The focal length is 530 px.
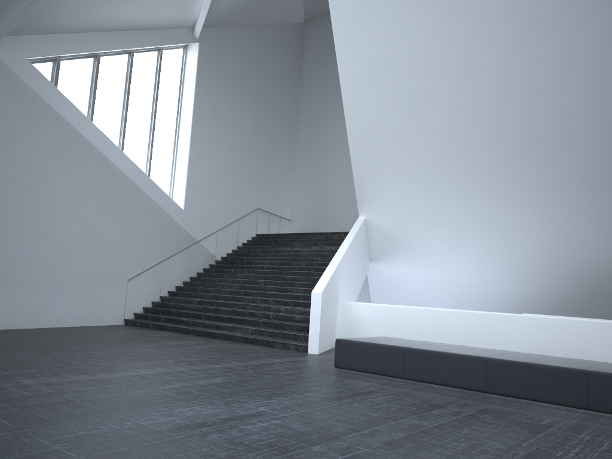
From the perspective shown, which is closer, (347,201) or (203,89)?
(203,89)

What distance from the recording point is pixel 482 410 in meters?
6.15

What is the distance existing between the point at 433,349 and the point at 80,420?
4580 millimetres

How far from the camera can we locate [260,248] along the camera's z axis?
20.2 metres

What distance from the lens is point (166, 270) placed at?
1683cm

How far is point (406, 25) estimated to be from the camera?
10908 mm

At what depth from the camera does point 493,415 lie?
19.5ft

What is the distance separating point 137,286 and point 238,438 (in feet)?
39.5

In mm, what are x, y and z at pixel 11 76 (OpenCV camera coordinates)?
(-6503, -3374, 11709)

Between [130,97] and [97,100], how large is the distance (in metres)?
1.38

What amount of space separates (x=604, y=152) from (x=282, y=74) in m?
16.9

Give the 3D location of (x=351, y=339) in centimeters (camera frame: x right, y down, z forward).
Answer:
(70, 168, 811)

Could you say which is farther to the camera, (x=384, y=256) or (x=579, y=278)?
(x=384, y=256)

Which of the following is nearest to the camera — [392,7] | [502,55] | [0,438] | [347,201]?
[0,438]

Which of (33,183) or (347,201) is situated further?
(347,201)

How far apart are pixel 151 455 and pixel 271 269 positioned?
44.1ft

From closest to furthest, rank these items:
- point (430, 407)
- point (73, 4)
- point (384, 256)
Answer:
point (430, 407) → point (73, 4) → point (384, 256)

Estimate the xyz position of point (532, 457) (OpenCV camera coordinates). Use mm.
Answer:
(1869, 1879, 4368)

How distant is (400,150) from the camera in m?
13.6

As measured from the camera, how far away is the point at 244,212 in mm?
21391

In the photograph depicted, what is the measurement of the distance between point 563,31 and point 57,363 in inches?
381

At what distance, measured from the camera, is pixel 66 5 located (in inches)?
467

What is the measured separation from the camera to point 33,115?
12227mm
